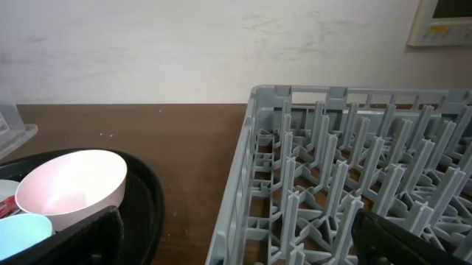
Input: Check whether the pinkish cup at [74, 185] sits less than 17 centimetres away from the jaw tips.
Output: No.
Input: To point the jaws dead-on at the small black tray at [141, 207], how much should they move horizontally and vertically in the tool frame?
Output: Left: 12.6 centimetres and down: 15.6 centimetres.
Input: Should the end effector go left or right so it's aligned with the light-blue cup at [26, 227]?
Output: Left.
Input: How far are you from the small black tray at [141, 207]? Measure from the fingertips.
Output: 26.8 centimetres.
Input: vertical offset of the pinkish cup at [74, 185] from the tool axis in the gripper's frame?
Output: Down: 14.1 centimetres.
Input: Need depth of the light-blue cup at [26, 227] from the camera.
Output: 20.8 centimetres.
